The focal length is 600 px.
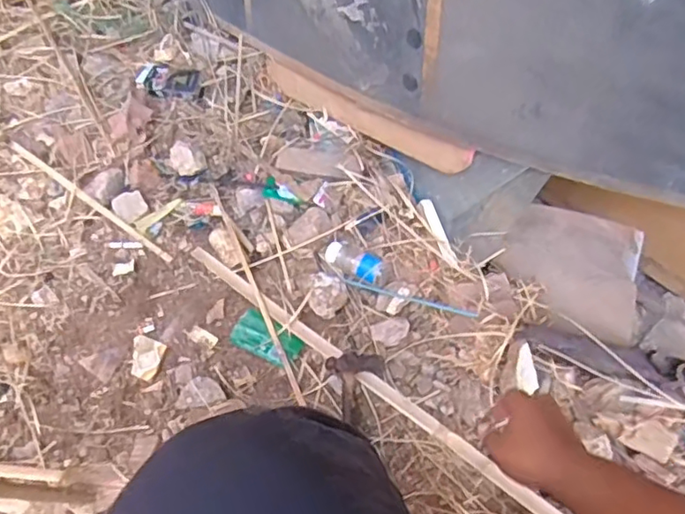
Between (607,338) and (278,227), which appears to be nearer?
(607,338)

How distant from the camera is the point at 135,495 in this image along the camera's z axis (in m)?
0.32

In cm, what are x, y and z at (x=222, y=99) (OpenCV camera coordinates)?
(-21.6, -28.5, 109.0)

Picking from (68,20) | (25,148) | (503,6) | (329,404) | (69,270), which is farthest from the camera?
(68,20)

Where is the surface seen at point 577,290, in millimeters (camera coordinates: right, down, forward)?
(330, 46, 845)

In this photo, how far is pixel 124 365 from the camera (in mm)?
838

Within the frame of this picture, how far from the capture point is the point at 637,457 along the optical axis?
75.5 centimetres

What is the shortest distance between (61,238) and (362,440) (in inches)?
30.04

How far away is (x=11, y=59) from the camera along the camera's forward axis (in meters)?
1.17

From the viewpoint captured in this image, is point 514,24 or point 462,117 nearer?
point 514,24

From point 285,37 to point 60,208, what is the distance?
1.576 feet

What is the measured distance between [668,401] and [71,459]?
770 millimetres

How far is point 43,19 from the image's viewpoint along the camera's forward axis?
3.908 ft

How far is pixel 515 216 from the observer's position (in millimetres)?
863

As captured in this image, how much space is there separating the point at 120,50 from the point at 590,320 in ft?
3.25

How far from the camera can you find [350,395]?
2.630 ft

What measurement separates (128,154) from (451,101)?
55.8 centimetres

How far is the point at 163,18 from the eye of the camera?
3.944 feet

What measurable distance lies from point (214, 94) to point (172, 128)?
103 mm

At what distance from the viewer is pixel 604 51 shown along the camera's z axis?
2.137 ft

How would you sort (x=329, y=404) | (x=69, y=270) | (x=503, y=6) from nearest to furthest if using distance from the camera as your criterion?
1. (x=503, y=6)
2. (x=329, y=404)
3. (x=69, y=270)

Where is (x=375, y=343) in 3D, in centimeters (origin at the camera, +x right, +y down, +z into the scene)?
(4.7, 12.4, 85.8)

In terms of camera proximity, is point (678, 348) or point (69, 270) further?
point (69, 270)
